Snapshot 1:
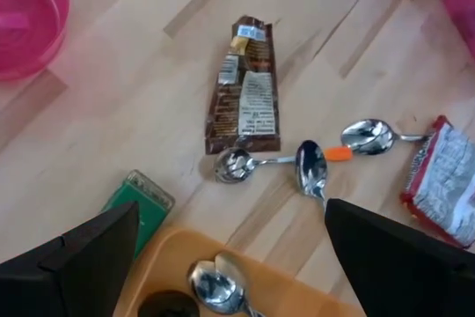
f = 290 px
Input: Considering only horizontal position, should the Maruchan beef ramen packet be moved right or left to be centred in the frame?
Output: left
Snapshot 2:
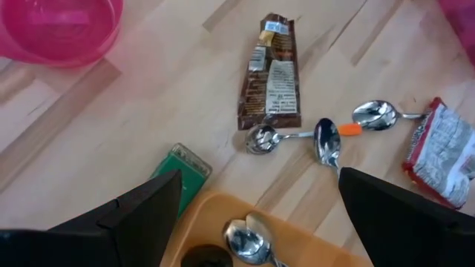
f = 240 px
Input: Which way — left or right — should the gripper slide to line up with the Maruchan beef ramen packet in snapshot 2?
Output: right
